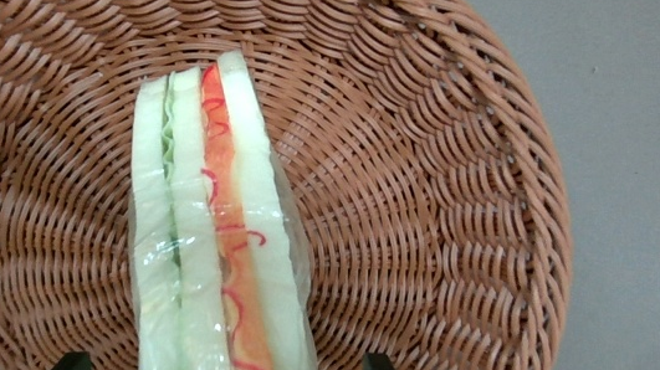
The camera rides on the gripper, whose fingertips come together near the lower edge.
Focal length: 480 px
The planar move that aligns the end effector with the reddish-brown woven basket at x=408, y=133 is 77 millimeters right and 76 millimeters up.
The approach-axis offset between the TCP and the reddish-brown woven basket is 71 millimeters.
